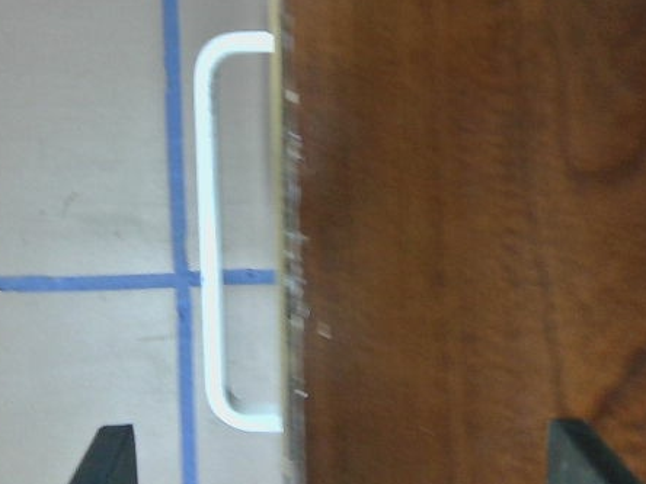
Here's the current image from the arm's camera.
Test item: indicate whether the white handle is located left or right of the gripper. Left.
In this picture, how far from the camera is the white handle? 45.9 cm.
